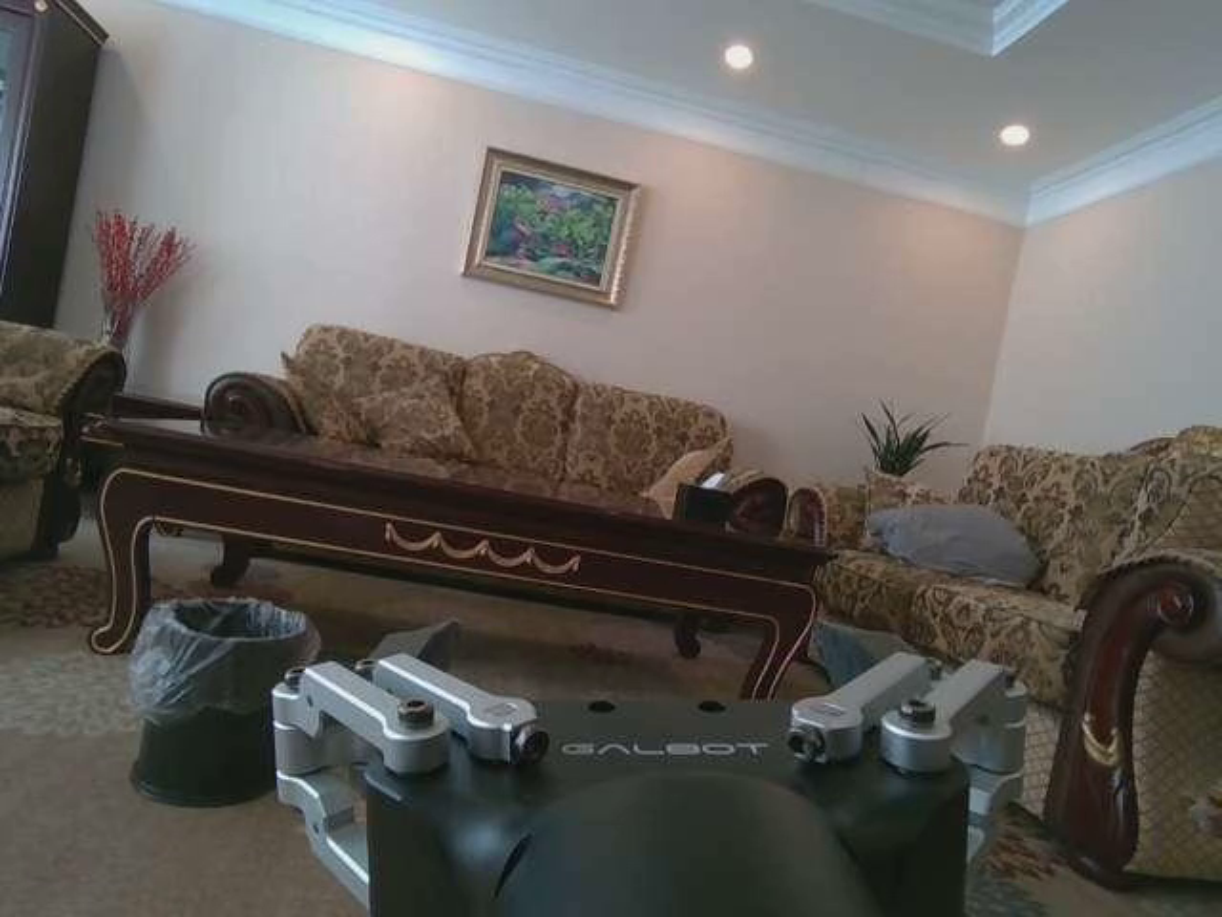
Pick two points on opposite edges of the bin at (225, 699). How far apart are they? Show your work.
Actual span ≈ 34.0 cm
Endpoints: (225, 598), (225, 805)
Span in pixels = 805 − 598 = 207 px
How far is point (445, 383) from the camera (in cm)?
342.6
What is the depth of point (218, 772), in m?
1.131
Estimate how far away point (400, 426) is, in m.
3.162
